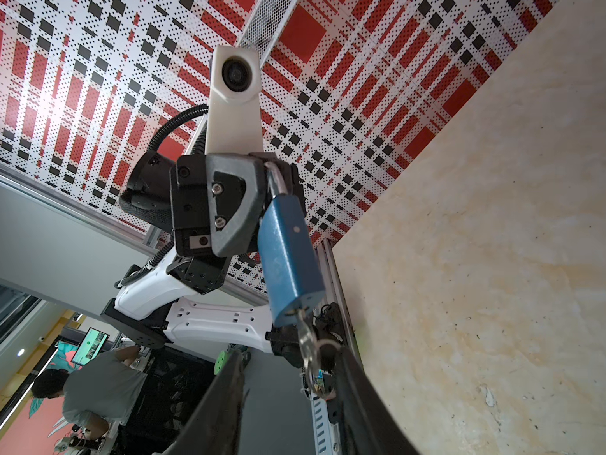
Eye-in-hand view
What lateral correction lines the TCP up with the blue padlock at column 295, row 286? Roughly 0.4 centimeters to the right.
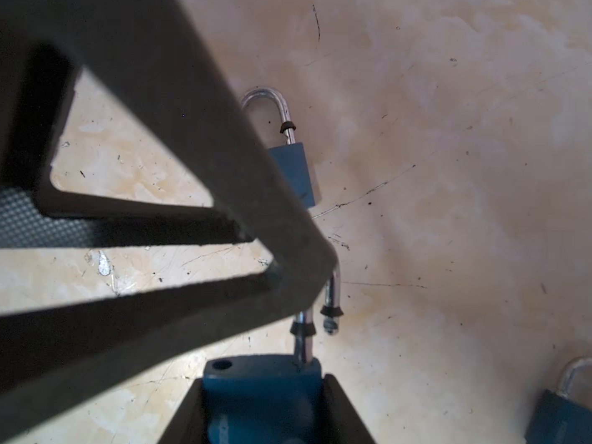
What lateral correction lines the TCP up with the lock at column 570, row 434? Roughly 18.0 centimeters to the right.
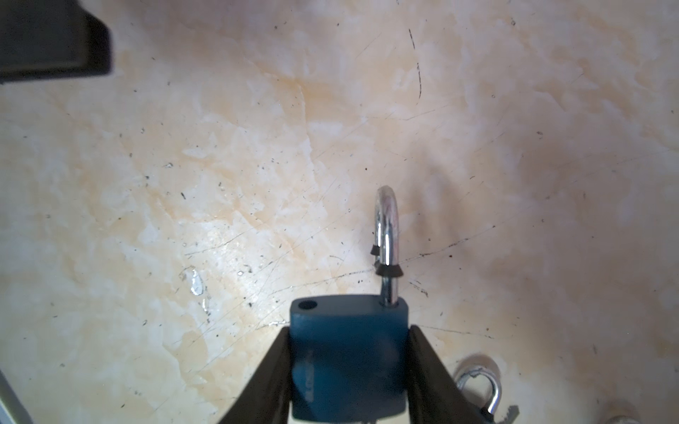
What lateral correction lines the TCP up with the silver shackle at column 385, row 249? Roughly 1.7 centimeters to the right.
